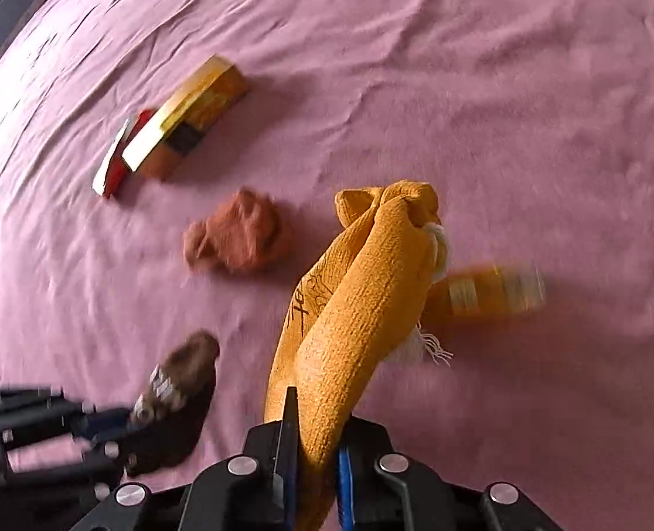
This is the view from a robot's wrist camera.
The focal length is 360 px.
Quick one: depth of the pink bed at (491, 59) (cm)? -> Close to 24.0cm.
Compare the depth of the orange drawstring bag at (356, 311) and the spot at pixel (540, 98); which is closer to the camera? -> the orange drawstring bag at (356, 311)
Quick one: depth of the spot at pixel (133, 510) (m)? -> 0.047m or so.
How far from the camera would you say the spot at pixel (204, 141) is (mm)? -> It's about 298mm away.
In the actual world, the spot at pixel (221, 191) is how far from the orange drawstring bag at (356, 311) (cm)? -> My estimate is 21.7cm.
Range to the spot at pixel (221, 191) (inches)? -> The depth is 10.9in.
